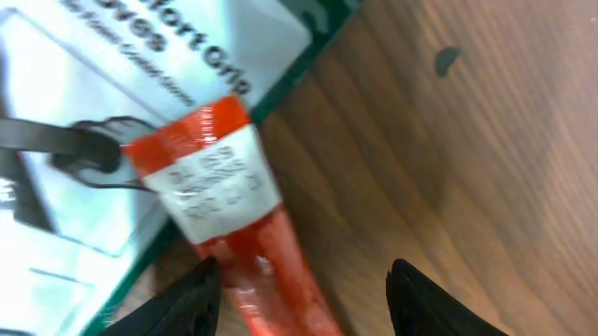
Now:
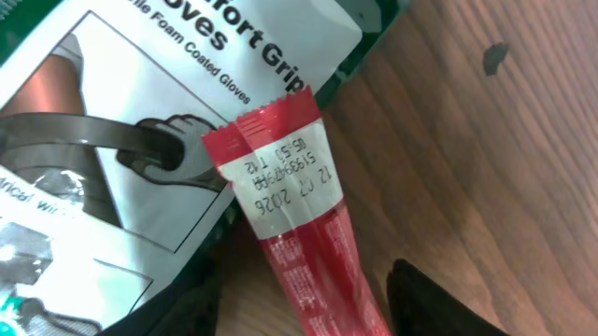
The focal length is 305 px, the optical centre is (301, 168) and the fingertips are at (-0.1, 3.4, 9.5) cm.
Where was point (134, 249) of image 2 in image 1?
[71, 255]
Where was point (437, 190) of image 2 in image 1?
[392, 190]
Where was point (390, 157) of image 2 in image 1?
[343, 156]
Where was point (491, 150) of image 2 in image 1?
[444, 149]
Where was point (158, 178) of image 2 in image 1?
[97, 182]
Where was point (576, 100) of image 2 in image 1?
[524, 102]
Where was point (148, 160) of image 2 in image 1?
[84, 163]
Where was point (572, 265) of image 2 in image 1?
[522, 258]
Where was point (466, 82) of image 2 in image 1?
[418, 83]
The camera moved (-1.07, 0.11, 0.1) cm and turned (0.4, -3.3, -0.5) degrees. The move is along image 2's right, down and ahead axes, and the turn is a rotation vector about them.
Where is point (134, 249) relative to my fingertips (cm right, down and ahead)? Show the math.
In image 1: (71, 255)
Lens distortion: small
Corrected for the turn = (71, 255) rotated by (-0.4, 3.3, 0.5) degrees = (96, 252)
Shift in x = 96 - 134 = -38 px
Pixels from centre = 96 - 301 = -205 px
Depth = (focal length · move right - pixels from centre · move ahead) / shift = (305 · (-1.07) - (-205) · 0.1) / (-38) = (-326.35 - (-20.5)) / (-38) = -305.85 / (-38) = 8.0 cm
Right of the camera = (x - centre x) · depth / focal length = (134 - 301) · 8.0 / 305 = -4.4 cm
Down from the camera = (y - centre y) · depth / focal length = (249 - 168) · 8.0 / 305 = 2.1 cm
From the fingertips = (right, down, depth) - fingertips = (-4.4, 2.1, 8.0) - (-0.1, 3.4, 9.5) = (-4.3, -1.3, -1.5) cm
Between the fingers? maybe
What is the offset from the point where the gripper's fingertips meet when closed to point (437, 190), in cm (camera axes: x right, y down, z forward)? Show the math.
In image 1: (392, 190)
Lens distortion: small
Corrected for the turn = (392, 190) rotated by (-0.4, 3.3, 0.5) degrees = (411, 193)
Shift in x = 411 - 437 = -26 px
Pixels from centre = 411 - 301 = 110 px
Depth = (focal length · move right - pixels from centre · move ahead) / shift = (305 · (-1.07) - 110 · 0.1) / (-26) = (-326.35 - 11) / (-26) = -337.35 / (-26) = 13.0 cm
Right of the camera = (x - centre x) · depth / focal length = (437 - 301) · 13.0 / 305 = 5.8 cm
Down from the camera = (y - centre y) · depth / focal length = (190 - 168) · 13.0 / 305 = 0.9 cm
From the fingertips = (right, down, depth) - fingertips = (5.8, 0.9, 13.0) - (-0.1, 3.4, 9.5) = (5.9, -2.5, 3.5) cm
Between the fingers? no
